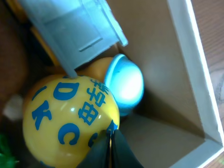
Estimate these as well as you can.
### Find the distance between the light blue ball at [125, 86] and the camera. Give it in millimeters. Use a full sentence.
In camera coordinates, the light blue ball at [125, 86] has a depth of 137 millimeters.

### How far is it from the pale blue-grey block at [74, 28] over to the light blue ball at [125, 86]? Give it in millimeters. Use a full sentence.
The direct distance between the pale blue-grey block at [74, 28] and the light blue ball at [125, 86] works out to 69 millimeters.

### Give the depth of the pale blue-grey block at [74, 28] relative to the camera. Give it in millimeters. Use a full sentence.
From the viewpoint of this photo, the pale blue-grey block at [74, 28] is 89 millimeters away.

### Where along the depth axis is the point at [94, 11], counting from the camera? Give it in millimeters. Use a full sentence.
Seen from the camera, the point at [94, 11] lies at a depth of 92 millimeters.

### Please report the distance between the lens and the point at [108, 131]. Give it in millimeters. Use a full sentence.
The estimated depth of the point at [108, 131] from the camera is 90 millimeters.

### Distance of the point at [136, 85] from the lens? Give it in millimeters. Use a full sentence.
From the look of it, the point at [136, 85] is 142 millimeters from the camera.

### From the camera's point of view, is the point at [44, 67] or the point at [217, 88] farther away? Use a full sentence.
Between the point at [217, 88] and the point at [44, 67], the one lying at greater depth is the point at [217, 88].

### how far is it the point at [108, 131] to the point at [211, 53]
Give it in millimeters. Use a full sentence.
Going straight from the point at [108, 131] to the point at [211, 53] covers 218 millimeters.

